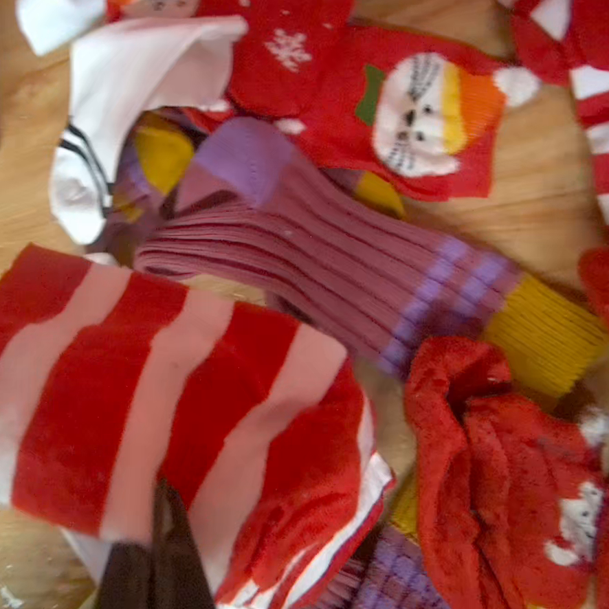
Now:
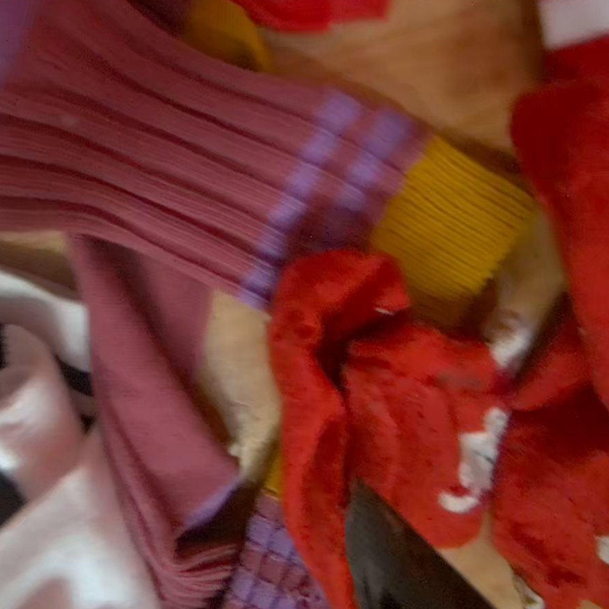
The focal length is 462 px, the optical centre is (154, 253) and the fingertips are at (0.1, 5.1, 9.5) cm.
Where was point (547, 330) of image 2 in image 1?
out of view
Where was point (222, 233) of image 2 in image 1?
[370, 316]
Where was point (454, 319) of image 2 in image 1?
[550, 407]
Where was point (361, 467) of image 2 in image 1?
[482, 495]
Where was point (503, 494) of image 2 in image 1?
[604, 570]
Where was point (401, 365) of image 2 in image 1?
[507, 422]
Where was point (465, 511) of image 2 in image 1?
[570, 566]
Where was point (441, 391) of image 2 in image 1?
[541, 453]
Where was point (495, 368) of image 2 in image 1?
[585, 444]
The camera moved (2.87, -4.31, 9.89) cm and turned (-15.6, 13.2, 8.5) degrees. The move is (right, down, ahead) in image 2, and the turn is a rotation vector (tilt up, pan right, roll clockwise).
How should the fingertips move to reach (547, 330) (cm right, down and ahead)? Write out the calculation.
Match in image 1: out of view, so can't triangulate
Depth ≈ 16.6 cm
Right of the camera ≈ 14.2 cm
Down from the camera ≈ 2.6 cm
Offset = (right, down, depth) - fingertips = (14.2, 2.6, 16.6) - (0.1, 5.1, 9.5) = (14.1, -2.5, 7.1) cm
Between the fingers? no
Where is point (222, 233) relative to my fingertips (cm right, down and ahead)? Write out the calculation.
Match in image 1: (370, 316)
Lens distortion: small, but non-square pixels can throw off triangulation
Depth ≈ 15.1 cm
Right of the camera = (x - centre x) × depth / focal length = (222 - 154) × 15.1 / 462 = 2.2 cm
Down from the camera = (y - centre y) × depth / focal length = (233 - 253) × 15.1 / 462 = -0.7 cm
Offset = (right, down, depth) - fingertips = (2.2, -0.7, 15.1) - (0.1, 5.1, 9.5) = (2.1, -5.8, 5.6) cm
Between the fingers? no
